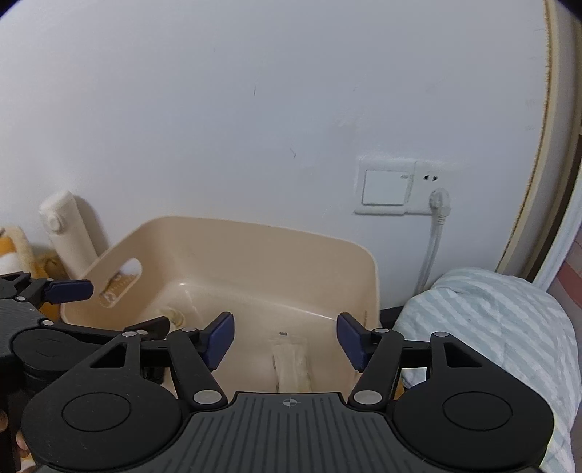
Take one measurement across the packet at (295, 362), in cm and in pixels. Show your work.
Physical size ≈ 3.8 cm
Opposite edges: (273, 364), (308, 361)
Size in the image = √((308 − 273)² + (364 − 361)²) = 35 px
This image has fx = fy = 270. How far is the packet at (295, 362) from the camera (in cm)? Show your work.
Depth = focal length × physical size ÷ size in the image = 270 × 3.8 ÷ 35 = 29.3 cm
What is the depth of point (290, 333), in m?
0.325
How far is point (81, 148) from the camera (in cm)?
28.9
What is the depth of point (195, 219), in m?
0.329
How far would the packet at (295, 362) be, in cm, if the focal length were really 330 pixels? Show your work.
Depth = focal length × physical size ÷ size in the image = 330 × 3.8 ÷ 35 = 35.8 cm
